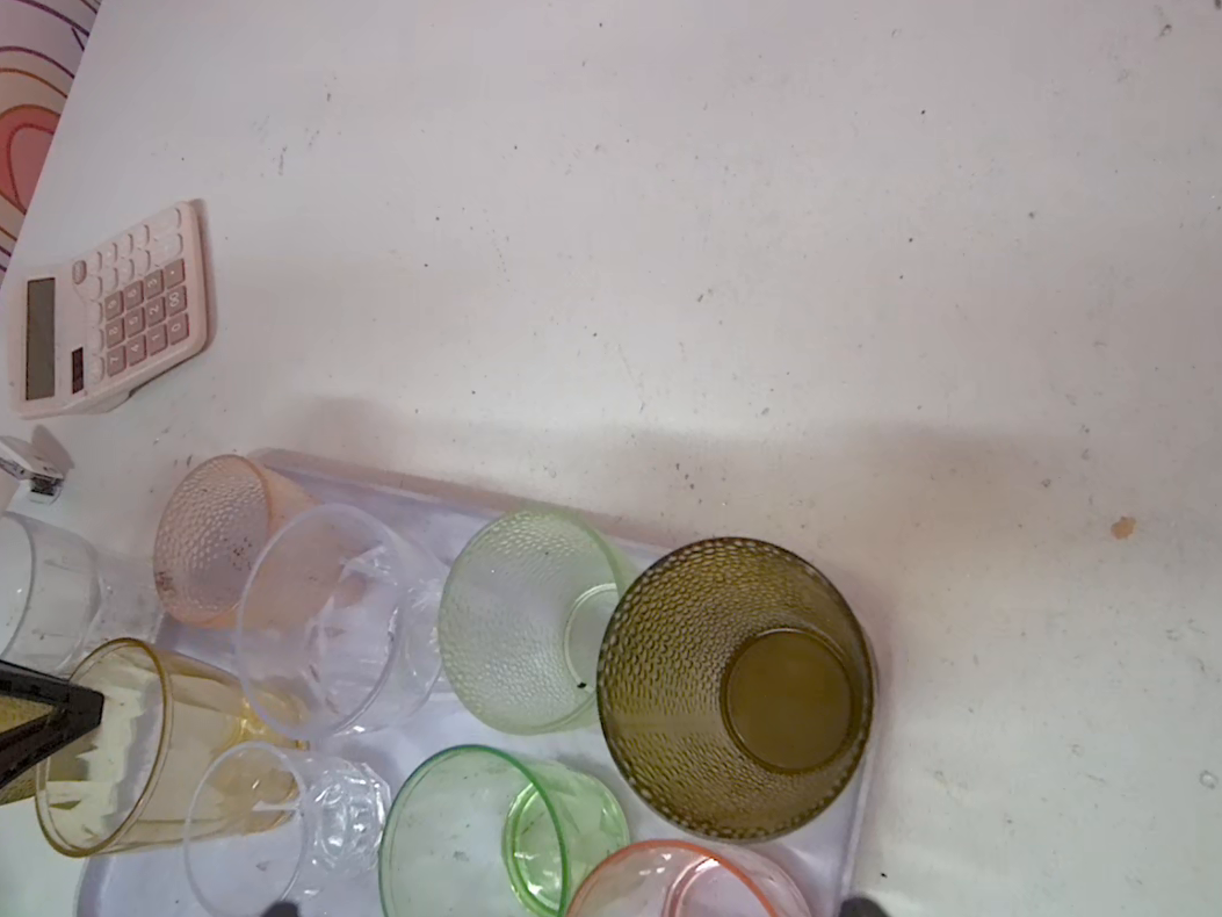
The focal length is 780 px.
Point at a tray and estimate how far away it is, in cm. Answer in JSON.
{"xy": [132, 904], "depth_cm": 42.2}
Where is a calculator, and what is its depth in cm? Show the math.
Location: (109, 315)
Edge pixels: (10, 364), (210, 277)
Size in the image = sqrt((210 - 10)^2 + (364 - 277)^2) = 218 px
True size: about 15.6 cm
Depth = focal length * true size / size in the image = 780 * 15.6 / 218 = 55.8 cm
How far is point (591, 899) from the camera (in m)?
0.236
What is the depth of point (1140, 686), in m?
0.253
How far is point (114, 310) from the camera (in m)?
0.534
